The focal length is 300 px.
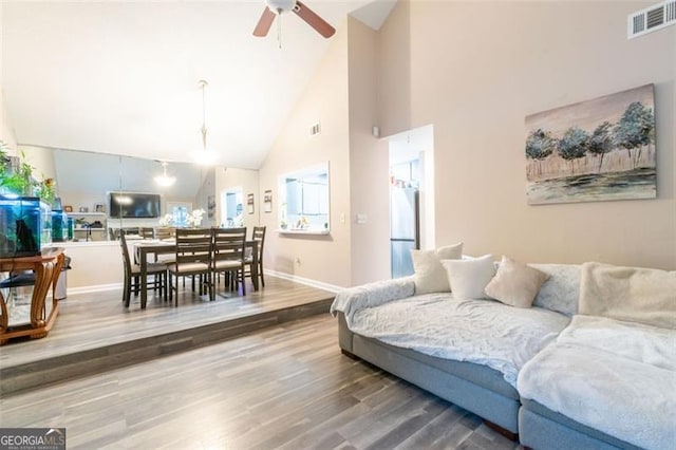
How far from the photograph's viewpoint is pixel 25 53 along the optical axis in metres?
3.43

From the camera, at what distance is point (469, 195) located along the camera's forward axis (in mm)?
3535

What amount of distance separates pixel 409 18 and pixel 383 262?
3.48m

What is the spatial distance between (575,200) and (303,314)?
10.2 feet

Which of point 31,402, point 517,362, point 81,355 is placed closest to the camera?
point 517,362

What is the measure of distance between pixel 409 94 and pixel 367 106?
0.64 metres

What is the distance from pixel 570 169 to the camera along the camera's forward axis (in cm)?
274

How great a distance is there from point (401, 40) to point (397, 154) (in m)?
1.91

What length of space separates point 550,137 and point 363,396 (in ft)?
9.34

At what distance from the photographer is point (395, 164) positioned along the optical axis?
6328 mm

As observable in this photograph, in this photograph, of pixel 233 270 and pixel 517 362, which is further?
pixel 233 270

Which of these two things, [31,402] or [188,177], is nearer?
[31,402]

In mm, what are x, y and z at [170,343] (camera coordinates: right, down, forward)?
(-1586, 1126, 2844)

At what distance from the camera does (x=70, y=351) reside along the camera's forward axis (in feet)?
8.04

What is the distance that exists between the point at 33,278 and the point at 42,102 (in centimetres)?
266

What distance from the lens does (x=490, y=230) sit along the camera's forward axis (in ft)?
11.0

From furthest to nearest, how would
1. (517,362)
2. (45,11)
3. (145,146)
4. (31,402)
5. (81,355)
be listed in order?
(145,146) > (45,11) > (81,355) > (31,402) > (517,362)

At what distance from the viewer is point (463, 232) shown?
3.60m

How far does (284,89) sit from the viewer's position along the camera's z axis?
194 inches

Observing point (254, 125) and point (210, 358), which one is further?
point (254, 125)

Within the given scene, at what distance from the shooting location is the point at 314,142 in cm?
494

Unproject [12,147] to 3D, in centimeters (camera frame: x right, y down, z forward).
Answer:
(-443, -106, 409)

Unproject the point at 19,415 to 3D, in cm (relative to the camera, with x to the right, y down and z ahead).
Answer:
(-205, 123, 193)
